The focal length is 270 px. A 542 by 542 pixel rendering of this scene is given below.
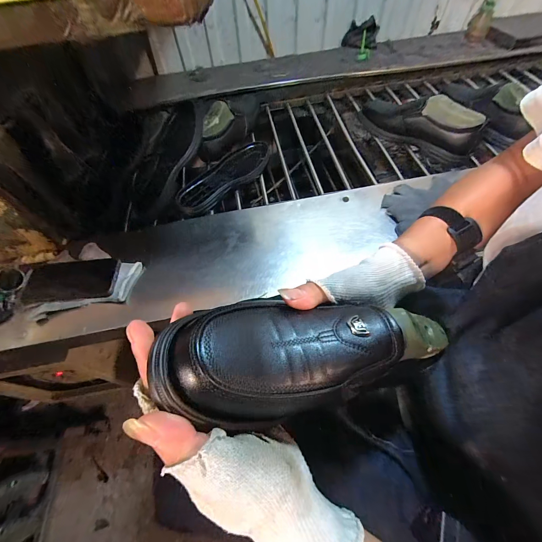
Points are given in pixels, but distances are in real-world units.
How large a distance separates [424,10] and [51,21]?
132.8 centimetres

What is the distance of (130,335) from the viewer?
18.2 centimetres

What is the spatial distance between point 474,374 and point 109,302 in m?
0.523

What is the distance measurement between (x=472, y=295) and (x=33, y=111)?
74.2 centimetres

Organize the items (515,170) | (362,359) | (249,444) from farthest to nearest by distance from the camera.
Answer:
(515,170) → (362,359) → (249,444)

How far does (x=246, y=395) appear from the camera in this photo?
17.2 cm

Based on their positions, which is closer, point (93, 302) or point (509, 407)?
point (509, 407)

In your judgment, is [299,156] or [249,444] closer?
[249,444]

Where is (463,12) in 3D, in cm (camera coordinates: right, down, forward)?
(74.6, -100.0, 104.4)

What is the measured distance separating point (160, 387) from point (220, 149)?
2.233 ft

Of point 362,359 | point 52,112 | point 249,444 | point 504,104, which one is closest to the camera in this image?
point 249,444

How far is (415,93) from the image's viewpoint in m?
0.967

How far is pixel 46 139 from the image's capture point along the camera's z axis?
0.522 meters

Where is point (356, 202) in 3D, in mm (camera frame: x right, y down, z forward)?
(181, -143, 568)

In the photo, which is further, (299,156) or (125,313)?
(299,156)

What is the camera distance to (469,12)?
3.435 feet

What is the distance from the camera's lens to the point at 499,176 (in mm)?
319

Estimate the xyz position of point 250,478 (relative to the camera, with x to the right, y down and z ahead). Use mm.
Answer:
(-12, 123, 160)

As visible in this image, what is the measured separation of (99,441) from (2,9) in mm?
1118

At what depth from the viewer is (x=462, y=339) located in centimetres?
27.4

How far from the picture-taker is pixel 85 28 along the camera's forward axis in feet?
0.913

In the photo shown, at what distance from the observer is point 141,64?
886 millimetres

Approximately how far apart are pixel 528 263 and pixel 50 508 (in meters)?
1.253
